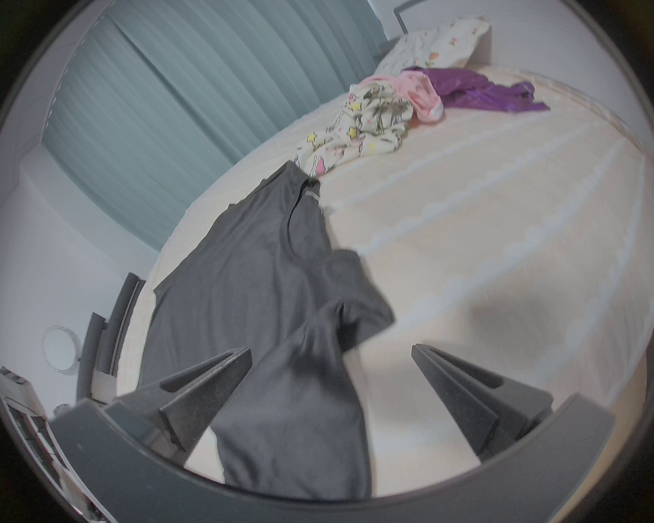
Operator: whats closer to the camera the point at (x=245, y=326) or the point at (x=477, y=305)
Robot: the point at (x=477, y=305)
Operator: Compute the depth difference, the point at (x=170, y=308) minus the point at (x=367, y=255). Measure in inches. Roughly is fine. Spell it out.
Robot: six inches
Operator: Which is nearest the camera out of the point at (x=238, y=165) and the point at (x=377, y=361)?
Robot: the point at (x=377, y=361)
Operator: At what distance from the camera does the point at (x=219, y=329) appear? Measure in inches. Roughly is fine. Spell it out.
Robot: eight inches
